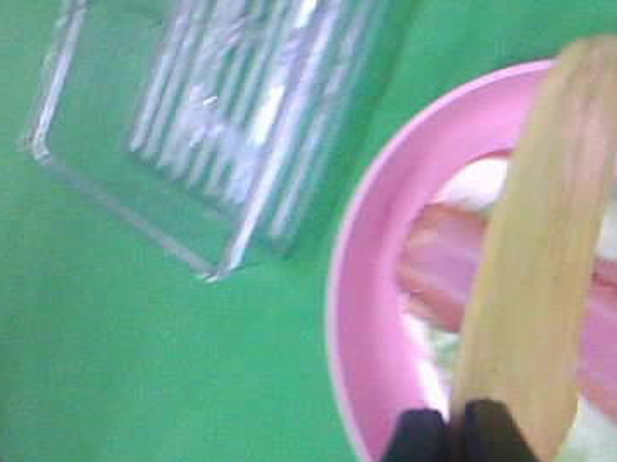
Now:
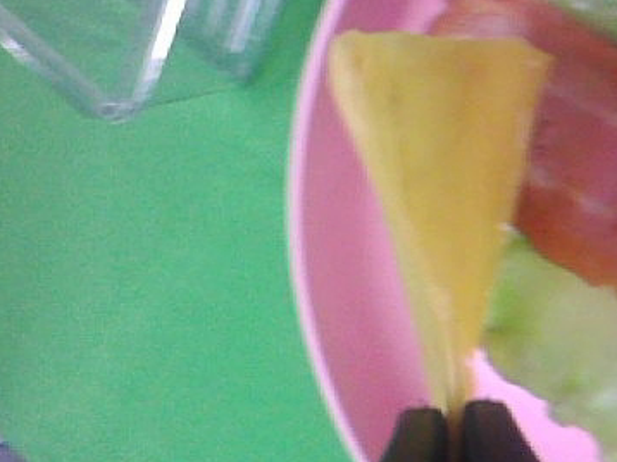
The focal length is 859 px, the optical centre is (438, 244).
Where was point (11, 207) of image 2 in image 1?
[92, 346]
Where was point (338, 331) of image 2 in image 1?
[354, 411]
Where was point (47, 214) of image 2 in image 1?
[123, 350]
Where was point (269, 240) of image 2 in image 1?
[298, 360]
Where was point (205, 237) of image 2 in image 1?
[250, 360]
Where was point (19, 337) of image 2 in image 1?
[86, 445]
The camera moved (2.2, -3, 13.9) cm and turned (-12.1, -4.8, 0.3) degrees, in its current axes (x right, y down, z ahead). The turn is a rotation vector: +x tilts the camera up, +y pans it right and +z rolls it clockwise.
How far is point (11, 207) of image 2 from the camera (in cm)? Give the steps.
Match in image 1: (92, 346)
Lens distortion: small
Without the rotation = (92, 346) rotated by (12.1, 4.8, -0.3) degrees = (174, 165)
Disparity in x = 174 - 11 = 163 px
Pixels from centre = 174 - 438 = -264 px
Depth = (focal length * move right - pixels from centre * move ahead) / disparity = (859 * 2.2 - (-264) * 13.9) / 163 = (1889.8 - (-3669.6)) / 163 = 5559.4 / 163 = 34.1 cm
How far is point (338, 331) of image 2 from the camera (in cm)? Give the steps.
Match in image 1: (354, 411)
Lens distortion: small
Without the rotation = (354, 411) rotated by (12.1, 4.8, -0.3) degrees = (428, 227)
Disparity in y = 227 - 331 = -104 px
Pixels from centre = 227 - 244 = -17 px
Depth = (focal length * move down - pixels from centre * move ahead) / disparity = (859 * (-3) - (-17) * 13.9) / (-104) = (-2577 - (-236.3)) / (-104) = -2340.7 / (-104) = 22.5 cm
